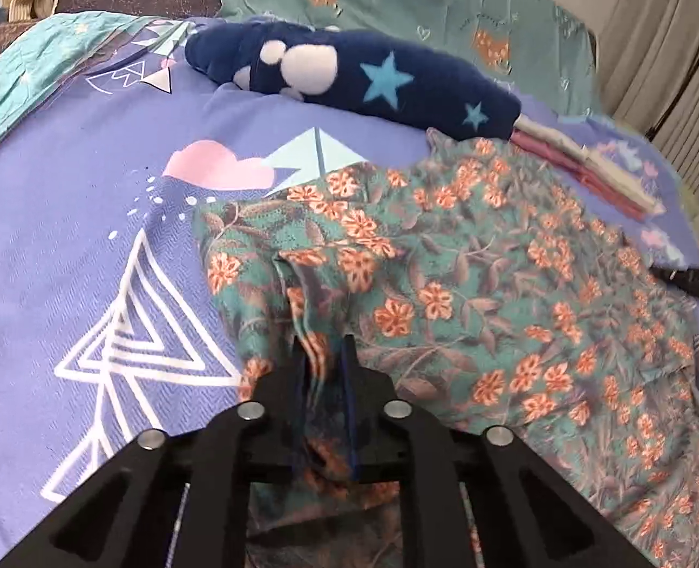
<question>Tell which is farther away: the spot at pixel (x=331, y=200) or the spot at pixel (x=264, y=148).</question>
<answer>the spot at pixel (x=264, y=148)</answer>
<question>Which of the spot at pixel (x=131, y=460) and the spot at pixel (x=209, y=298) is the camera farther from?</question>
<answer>the spot at pixel (x=209, y=298)</answer>
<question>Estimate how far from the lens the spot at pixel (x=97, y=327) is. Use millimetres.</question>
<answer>122 millimeters</answer>
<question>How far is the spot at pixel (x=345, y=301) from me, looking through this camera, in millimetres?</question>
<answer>129 millimeters</answer>
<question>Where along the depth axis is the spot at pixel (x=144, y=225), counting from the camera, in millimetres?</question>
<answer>141 millimeters</answer>
